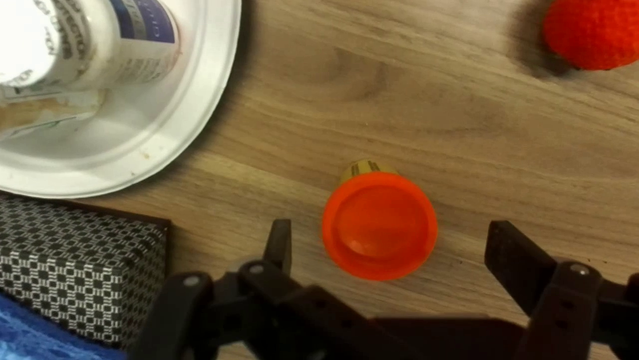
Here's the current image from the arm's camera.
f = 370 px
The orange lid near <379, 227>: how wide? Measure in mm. That'd be about 52 millimeters.
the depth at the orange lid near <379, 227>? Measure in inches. 6.5 inches from the camera.
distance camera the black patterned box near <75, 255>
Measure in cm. About 17.3 centimeters.
